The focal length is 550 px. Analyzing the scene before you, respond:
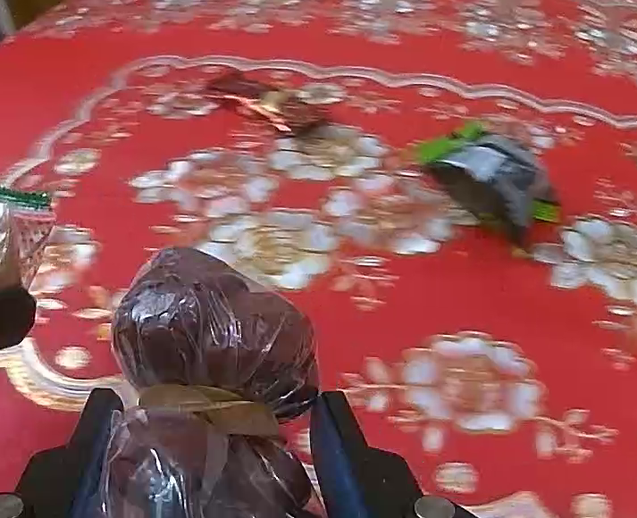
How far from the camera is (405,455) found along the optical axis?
6.74 inches

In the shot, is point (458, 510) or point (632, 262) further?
point (632, 262)

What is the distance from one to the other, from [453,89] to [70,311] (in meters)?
0.259

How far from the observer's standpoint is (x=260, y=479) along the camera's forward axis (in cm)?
9.1

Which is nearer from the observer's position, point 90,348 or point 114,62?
point 90,348

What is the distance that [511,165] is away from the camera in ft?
0.711

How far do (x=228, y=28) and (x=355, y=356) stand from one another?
33.1 centimetres

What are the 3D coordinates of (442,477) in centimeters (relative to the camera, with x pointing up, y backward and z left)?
(-6.9, -16.5, -4.2)

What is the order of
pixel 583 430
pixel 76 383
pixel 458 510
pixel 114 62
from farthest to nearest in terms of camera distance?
pixel 114 62 > pixel 76 383 > pixel 583 430 > pixel 458 510

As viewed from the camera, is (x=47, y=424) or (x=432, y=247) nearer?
(x=47, y=424)

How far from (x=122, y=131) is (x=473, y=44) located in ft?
0.850

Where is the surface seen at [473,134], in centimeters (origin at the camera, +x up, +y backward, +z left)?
(5.7, -24.6, -7.3)

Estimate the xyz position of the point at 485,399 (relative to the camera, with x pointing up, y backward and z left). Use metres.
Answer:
(-0.048, -0.184, -0.060)

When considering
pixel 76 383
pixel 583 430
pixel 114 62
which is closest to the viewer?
pixel 583 430

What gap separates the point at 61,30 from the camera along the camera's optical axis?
47.9 cm

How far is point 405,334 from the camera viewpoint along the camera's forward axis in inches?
8.07

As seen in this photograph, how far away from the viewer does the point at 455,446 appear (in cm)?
17.2

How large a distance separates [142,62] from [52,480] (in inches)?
14.91

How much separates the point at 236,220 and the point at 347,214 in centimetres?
5.2

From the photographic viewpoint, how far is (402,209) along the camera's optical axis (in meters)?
0.255

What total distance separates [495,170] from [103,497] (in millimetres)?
187

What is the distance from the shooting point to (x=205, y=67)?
14.71 inches

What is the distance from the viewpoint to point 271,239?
0.244 meters
